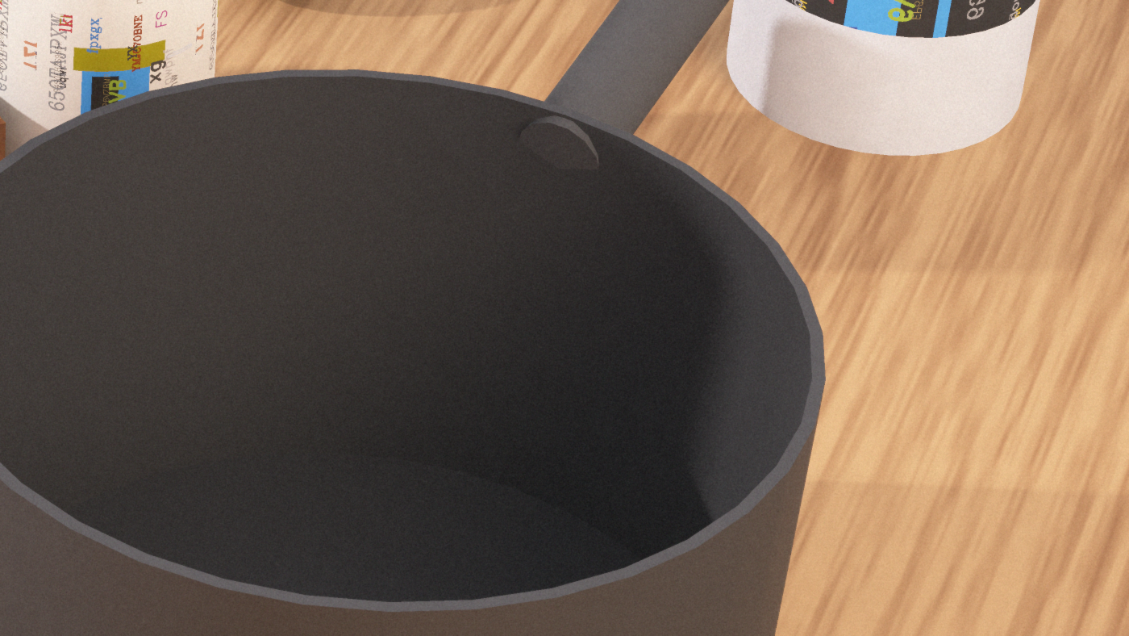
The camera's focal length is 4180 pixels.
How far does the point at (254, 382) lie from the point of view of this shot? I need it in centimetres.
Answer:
103.9
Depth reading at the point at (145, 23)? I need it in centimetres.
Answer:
107.9
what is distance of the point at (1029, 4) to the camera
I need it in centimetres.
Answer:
119.5
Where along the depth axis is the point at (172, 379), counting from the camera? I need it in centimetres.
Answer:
102.8
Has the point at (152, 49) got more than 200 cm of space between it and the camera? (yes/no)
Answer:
No.
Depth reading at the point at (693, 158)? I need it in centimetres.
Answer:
118.9
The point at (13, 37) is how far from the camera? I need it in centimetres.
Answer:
108.4
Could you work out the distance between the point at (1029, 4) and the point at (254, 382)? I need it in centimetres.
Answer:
28.2
